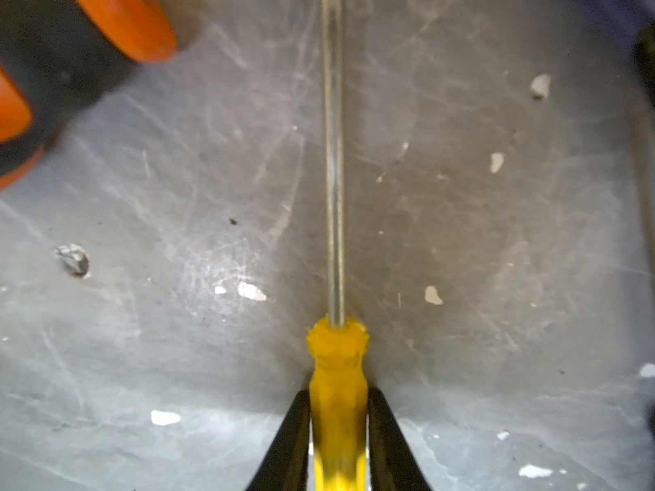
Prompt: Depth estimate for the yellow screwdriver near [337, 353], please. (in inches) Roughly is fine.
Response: 3in

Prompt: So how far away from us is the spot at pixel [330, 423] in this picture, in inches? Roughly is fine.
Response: 3in

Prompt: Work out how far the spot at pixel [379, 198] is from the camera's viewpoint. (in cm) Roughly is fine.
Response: 7cm

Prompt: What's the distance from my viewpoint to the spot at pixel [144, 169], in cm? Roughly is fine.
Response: 7cm

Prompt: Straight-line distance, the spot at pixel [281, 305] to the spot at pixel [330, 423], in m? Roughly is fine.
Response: 0.04m

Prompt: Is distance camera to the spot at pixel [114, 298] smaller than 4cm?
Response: Nope

